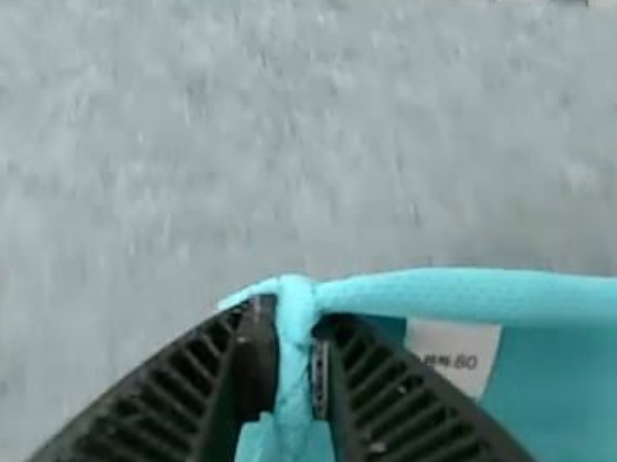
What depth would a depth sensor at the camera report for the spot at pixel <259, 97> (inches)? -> 15
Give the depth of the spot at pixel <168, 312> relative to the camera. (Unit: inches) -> 13
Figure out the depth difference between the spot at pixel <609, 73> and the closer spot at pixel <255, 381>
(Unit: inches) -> 11
